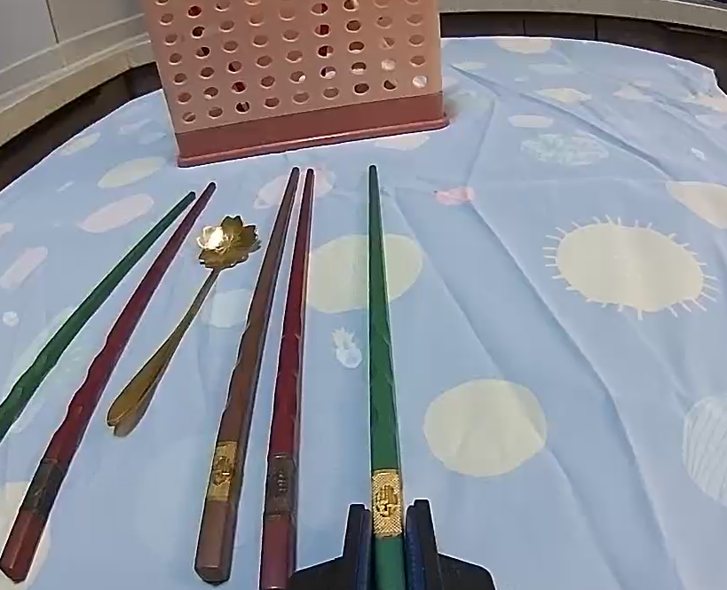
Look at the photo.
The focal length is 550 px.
The depth at point (x=417, y=82) is 339 mm.
From the lens, point (x=472, y=67) is about 487 mm away.
Of point (x=246, y=563) and point (x=255, y=102), the shallower in depth is point (x=246, y=563).
The real-world distance between point (x=40, y=214) and point (x=343, y=342) is approximately 288 mm.
Of point (x=343, y=342) and point (x=40, y=214), the more remote from the camera is point (x=40, y=214).
